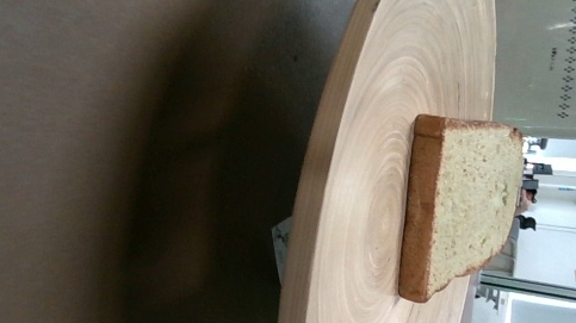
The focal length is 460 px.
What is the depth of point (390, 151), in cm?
22.6
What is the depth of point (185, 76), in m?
0.15
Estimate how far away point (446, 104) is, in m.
0.28
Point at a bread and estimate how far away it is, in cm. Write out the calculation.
Location: (465, 169)
Endpoints: (454, 278), (471, 122)
Size in pixels = √((471 − 454)² + (278 − 122)²) = 157 px
Actual size ≈ 9.6 cm
Depth = focal length × actual size ÷ size in pixels = 460 × 9.6 ÷ 157 = 28.1 cm
